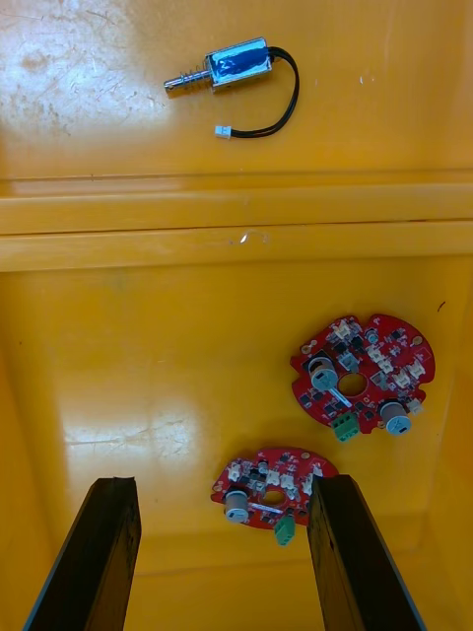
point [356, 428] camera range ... 26 centimeters
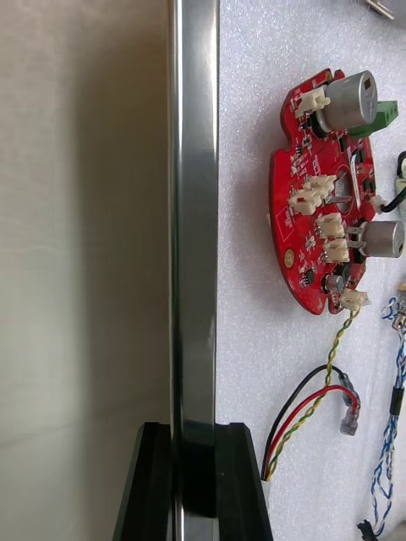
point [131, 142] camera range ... 12 centimeters
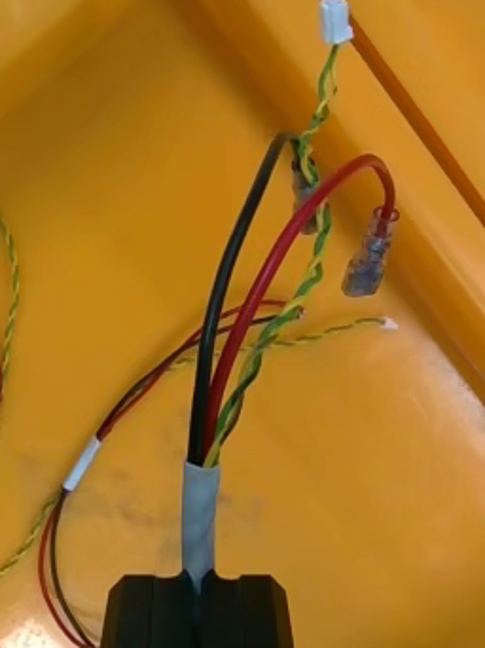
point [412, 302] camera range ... 28 centimeters
